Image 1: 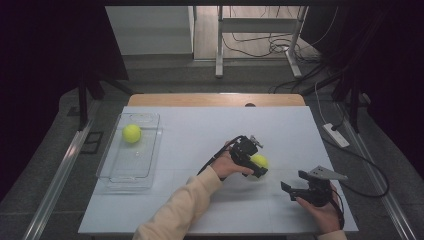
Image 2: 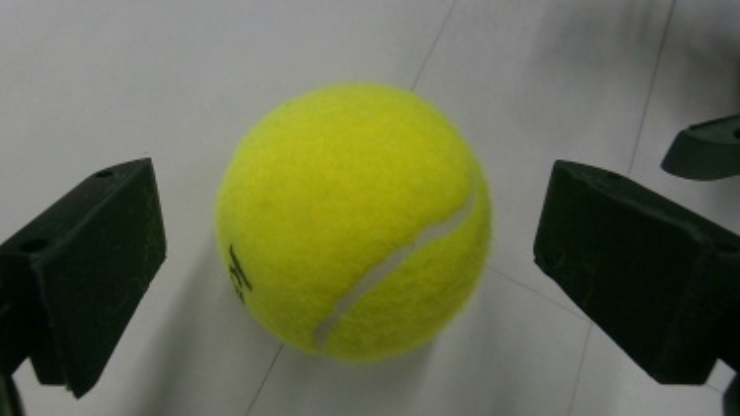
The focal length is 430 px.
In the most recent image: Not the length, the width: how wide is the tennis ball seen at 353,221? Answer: Around 5.8 cm across.
